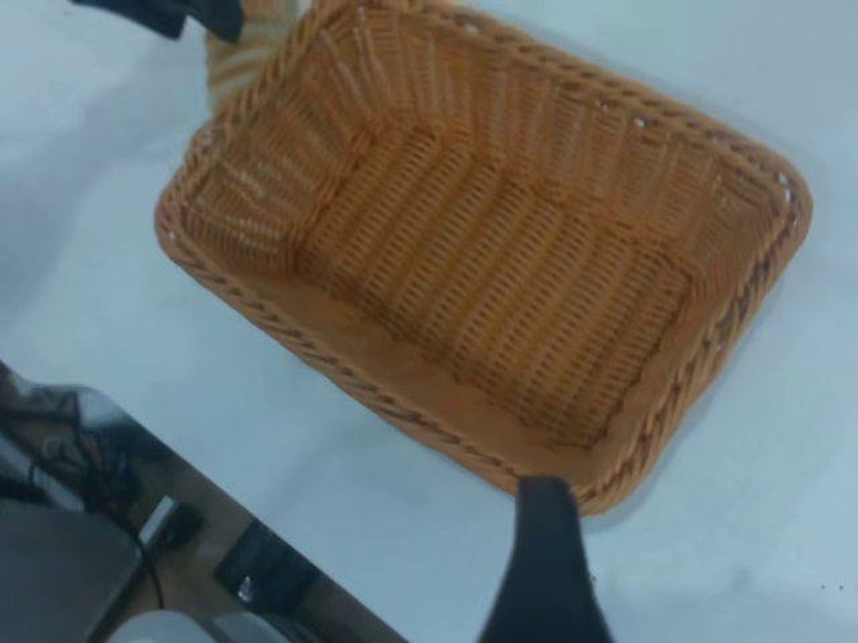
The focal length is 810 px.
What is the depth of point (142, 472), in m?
1.395
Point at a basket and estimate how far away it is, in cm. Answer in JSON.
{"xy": [507, 241], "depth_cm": 47.7}
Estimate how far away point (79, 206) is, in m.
0.567
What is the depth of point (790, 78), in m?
0.482
